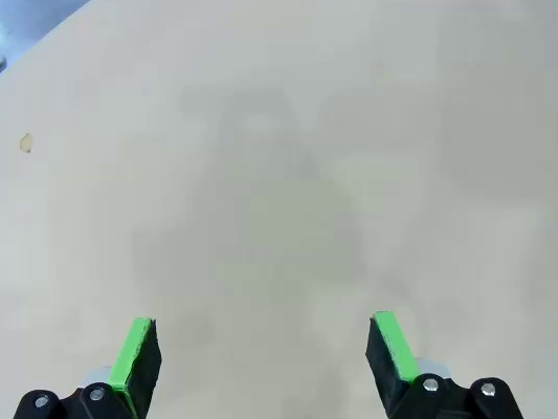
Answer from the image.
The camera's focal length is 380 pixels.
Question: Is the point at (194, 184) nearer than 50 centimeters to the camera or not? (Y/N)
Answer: Y

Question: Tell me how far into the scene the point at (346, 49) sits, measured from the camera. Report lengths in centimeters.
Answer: 27.0 centimeters

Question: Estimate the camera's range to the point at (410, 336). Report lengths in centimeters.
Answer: 23.6 centimeters

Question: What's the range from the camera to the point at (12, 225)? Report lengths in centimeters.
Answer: 26.8 centimeters

